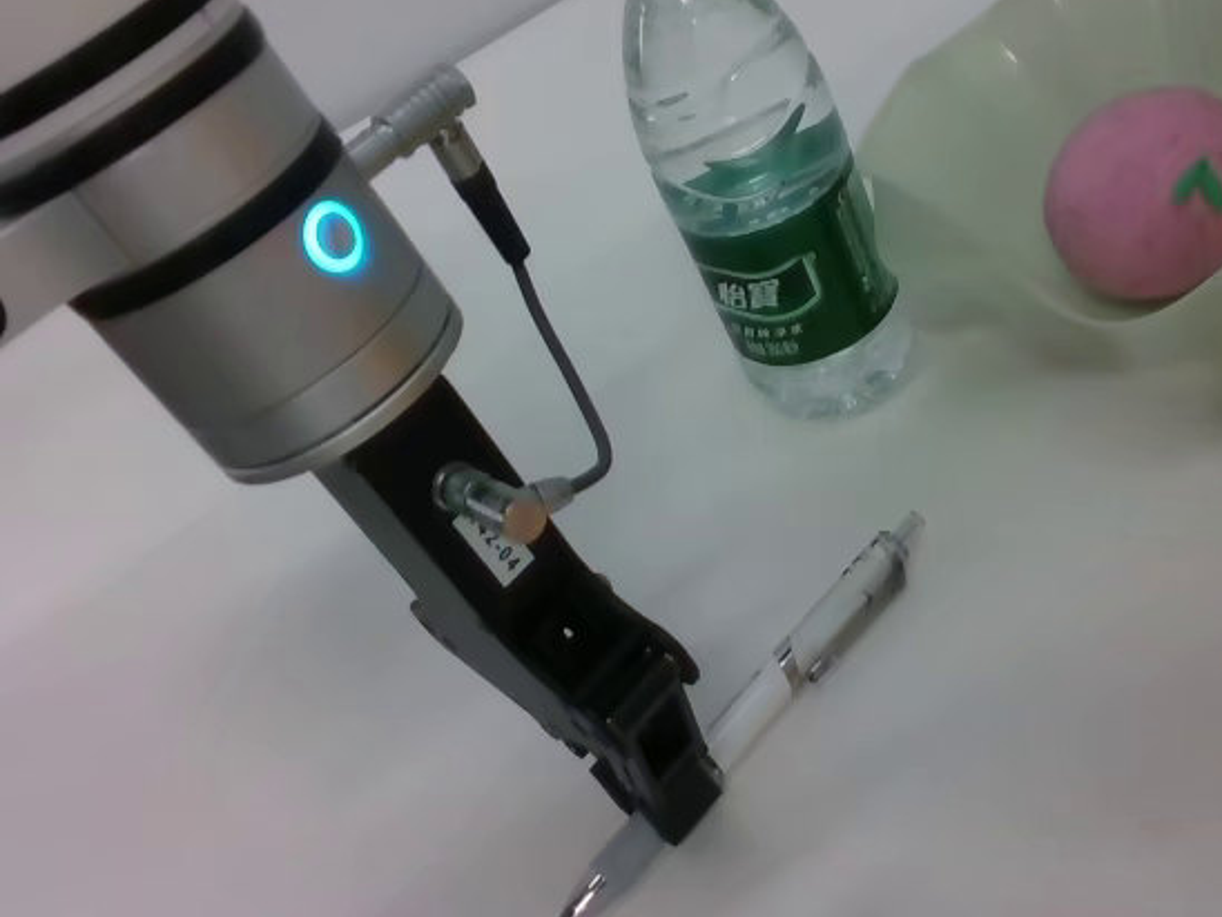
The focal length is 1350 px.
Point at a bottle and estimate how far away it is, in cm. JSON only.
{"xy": [741, 137], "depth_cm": 38.3}
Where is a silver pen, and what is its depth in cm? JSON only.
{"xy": [875, 578], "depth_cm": 38.1}
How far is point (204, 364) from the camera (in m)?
0.25
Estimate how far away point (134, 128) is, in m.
0.22
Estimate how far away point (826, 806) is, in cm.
34.3
